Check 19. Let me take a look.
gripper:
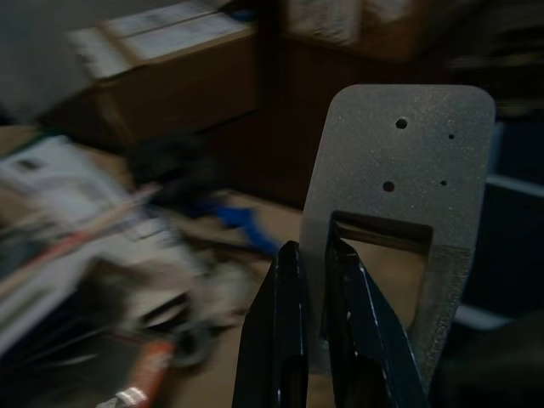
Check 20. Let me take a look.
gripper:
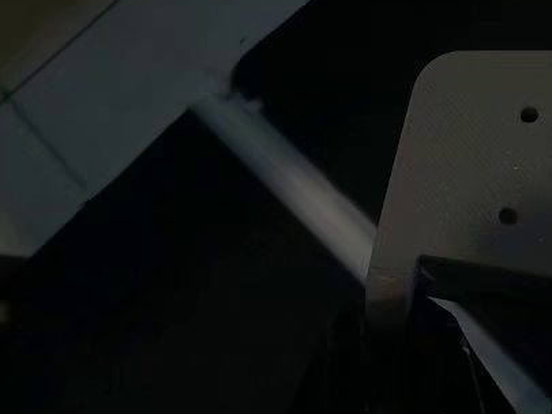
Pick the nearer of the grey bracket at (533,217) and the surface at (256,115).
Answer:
The grey bracket at (533,217)
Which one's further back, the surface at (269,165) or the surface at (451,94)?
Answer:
The surface at (269,165)
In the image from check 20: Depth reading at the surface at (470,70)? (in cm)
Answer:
11.2 cm
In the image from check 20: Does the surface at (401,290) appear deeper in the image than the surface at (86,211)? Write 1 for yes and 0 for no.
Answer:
0
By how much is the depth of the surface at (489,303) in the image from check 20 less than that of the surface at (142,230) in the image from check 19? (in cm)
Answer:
18.3 cm
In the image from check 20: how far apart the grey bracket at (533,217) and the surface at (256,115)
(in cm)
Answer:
64.3 cm
